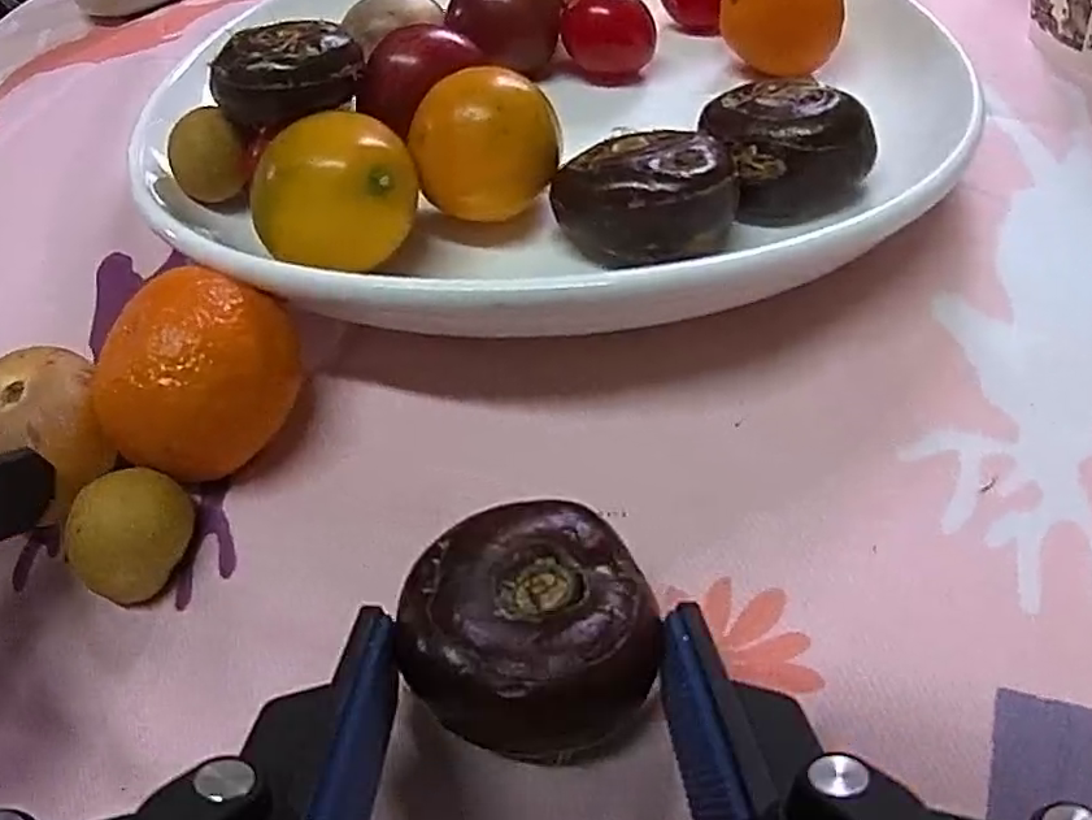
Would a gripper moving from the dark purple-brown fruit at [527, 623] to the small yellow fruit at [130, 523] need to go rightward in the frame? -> No
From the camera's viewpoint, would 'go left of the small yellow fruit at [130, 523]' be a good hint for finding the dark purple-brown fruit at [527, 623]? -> No
